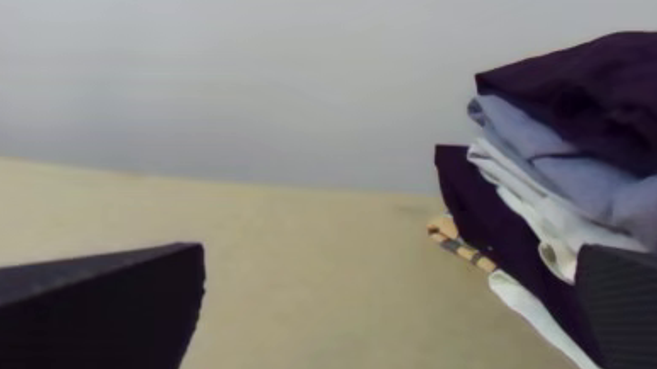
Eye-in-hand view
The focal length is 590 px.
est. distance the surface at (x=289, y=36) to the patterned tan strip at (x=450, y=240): 12.3 inches.
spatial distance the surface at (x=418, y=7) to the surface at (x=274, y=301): 14.3 inches.
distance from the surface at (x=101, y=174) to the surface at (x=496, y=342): 18.7 inches.
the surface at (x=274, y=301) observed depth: 15.3 inches.
